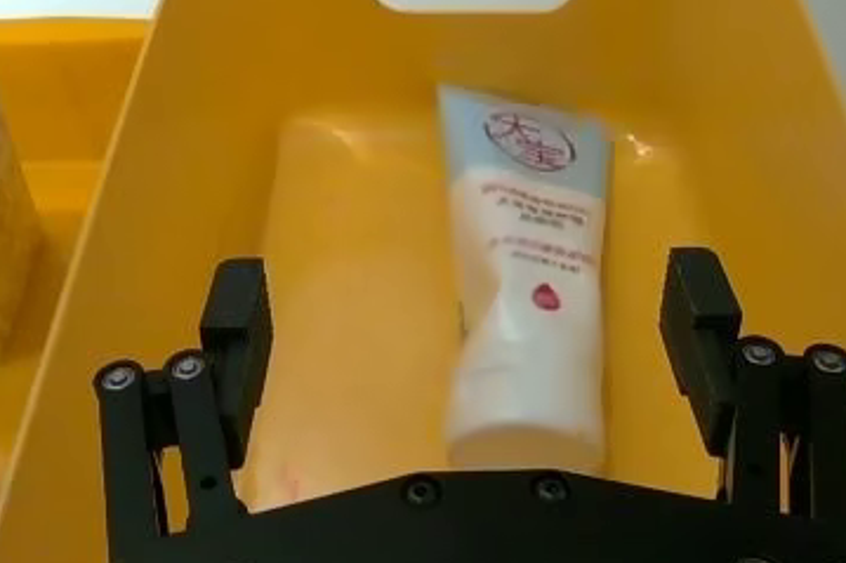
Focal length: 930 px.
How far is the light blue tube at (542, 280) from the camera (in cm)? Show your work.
Actual size ≈ 5.2 cm
Edge pixels: (460, 280), (602, 280)
Size in pixels = 602 - 460 = 142 px
Distance = focal length · actual size / size in pixels = 930 · 5.2 / 142 = 34.1 cm
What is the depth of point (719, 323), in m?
0.161
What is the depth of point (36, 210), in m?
0.381
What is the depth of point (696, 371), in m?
0.159
